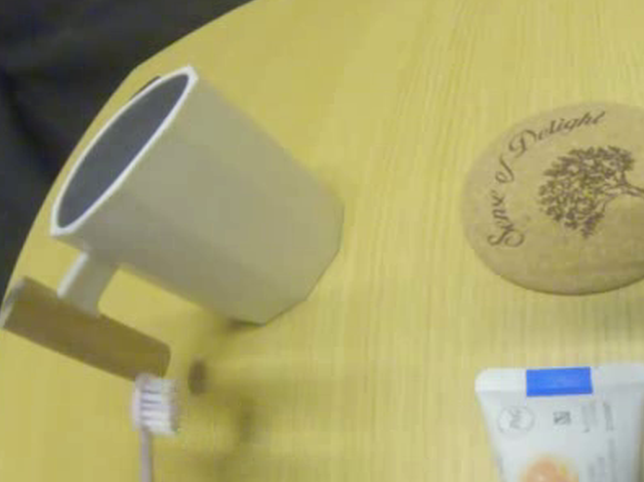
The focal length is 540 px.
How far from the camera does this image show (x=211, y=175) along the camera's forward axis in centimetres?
18.3

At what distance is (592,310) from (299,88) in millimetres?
273

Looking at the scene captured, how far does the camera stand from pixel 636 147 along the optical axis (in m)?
0.174

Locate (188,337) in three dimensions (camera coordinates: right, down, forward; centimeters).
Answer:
(-7.6, 5.2, 28.0)

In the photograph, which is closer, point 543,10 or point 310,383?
point 310,383

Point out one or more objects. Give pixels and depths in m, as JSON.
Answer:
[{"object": "cup", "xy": [196, 201], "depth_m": 0.182}, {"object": "coaster", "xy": [586, 197], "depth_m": 0.174}]

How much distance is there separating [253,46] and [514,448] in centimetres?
46.8

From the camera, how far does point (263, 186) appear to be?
0.668ft

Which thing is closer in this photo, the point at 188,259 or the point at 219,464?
the point at 188,259

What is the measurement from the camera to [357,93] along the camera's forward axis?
1.015 ft

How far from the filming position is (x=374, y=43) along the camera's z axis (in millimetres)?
343

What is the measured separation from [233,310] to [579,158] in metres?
0.158

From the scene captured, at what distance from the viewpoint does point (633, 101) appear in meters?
0.194

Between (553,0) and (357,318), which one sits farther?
(553,0)

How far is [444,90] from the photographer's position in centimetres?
26.6

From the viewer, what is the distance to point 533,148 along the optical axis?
20.2 centimetres

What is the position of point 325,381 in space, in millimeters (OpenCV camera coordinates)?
(0, 62, 206)

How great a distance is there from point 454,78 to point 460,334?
0.539 feet
